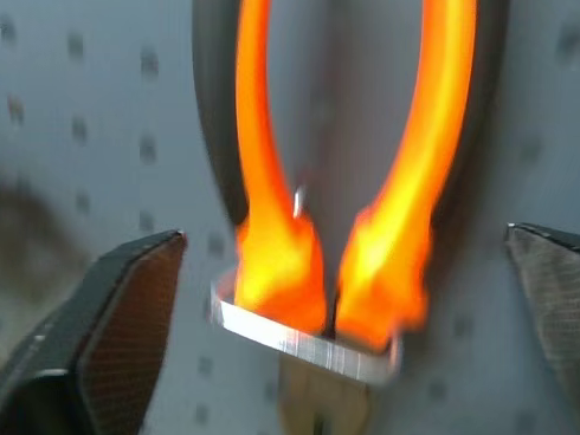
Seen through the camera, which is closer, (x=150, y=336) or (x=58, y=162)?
(x=150, y=336)

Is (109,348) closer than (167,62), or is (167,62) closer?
(109,348)

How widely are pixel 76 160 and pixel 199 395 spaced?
0.090 m

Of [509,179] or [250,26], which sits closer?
[250,26]

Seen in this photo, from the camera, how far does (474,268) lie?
11.4 cm

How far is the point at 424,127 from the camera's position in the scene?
0.083m

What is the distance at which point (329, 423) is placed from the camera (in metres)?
0.136

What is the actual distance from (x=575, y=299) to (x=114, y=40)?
12.0 cm

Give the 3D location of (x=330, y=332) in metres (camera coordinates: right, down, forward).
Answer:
(0.010, 0.029, 0.116)

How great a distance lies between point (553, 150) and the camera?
0.099 metres

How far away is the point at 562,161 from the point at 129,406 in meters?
0.098

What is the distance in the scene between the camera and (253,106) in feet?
0.276

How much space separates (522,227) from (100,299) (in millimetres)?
87

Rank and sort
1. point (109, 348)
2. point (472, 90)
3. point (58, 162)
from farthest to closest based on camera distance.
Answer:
point (58, 162) → point (472, 90) → point (109, 348)

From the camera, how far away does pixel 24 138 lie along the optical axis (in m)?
0.142

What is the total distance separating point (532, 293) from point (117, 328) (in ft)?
0.252

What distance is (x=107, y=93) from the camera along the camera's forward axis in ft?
0.417

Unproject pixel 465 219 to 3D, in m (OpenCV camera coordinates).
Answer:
(0.042, 0.000, 0.110)

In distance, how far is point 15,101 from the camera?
138mm

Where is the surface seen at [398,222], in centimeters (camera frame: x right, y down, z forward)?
(2.1, 0.1, 8.9)

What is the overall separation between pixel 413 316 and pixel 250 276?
0.036m

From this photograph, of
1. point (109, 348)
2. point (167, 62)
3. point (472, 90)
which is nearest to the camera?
point (109, 348)

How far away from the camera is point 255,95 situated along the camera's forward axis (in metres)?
0.083
